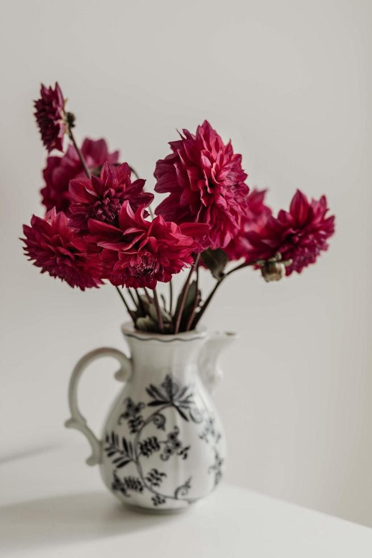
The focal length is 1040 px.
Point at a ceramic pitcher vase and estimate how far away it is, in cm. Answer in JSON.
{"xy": [159, 419], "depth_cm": 107.8}
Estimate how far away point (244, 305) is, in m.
1.446
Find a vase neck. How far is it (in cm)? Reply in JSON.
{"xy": [165, 356], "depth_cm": 108.5}
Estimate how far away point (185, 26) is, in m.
1.308
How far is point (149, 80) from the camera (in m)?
1.290
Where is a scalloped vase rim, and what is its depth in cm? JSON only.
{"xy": [168, 336], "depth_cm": 107.5}
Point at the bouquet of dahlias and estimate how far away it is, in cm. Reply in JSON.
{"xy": [168, 238], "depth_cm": 91.2}
